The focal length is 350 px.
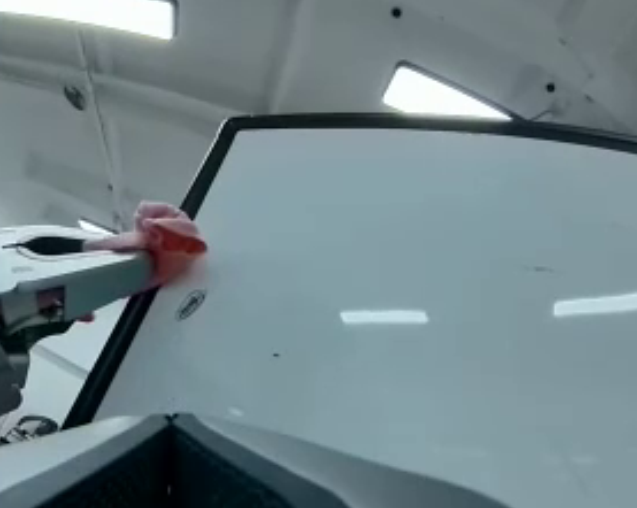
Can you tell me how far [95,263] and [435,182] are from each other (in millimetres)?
247

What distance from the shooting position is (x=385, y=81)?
2204mm

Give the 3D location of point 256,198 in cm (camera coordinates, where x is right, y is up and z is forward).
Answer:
(-4.9, 4.5, 28.2)

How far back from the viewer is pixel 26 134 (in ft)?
9.30

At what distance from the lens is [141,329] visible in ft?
0.72

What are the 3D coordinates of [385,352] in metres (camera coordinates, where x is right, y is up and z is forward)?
(0.039, -0.055, 0.206)

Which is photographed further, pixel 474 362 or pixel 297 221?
pixel 297 221

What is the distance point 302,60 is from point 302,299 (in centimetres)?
231.5

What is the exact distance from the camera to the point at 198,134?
2585 millimetres

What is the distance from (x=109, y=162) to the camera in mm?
2876

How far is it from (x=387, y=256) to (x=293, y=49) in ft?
7.44

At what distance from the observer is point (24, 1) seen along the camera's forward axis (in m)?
1.07

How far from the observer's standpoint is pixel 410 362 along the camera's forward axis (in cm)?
20.2

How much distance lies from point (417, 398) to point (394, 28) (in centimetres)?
224.3

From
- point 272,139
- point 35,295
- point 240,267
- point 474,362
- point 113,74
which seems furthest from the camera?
point 113,74

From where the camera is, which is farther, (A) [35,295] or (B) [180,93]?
(B) [180,93]

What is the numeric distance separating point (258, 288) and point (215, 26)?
2393 millimetres

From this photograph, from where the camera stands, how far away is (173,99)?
2363 mm

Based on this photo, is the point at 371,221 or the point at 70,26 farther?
the point at 70,26

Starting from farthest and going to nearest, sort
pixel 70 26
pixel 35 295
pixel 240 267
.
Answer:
pixel 70 26
pixel 240 267
pixel 35 295

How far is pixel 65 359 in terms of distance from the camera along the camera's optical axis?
3658 millimetres

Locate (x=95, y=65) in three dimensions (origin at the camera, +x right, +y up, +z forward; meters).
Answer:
(-1.721, 1.629, 2.247)

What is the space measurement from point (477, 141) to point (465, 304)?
0.15 meters
